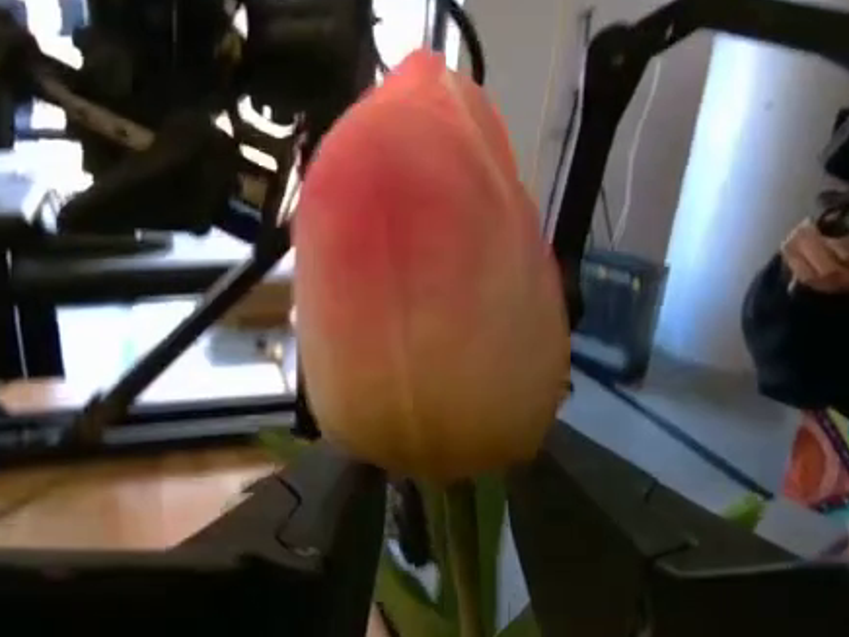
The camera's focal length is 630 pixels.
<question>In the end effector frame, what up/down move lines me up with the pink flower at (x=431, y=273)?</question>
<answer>3.5 cm up</answer>
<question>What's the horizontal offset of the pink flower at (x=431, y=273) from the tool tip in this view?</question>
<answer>0.5 cm left</answer>
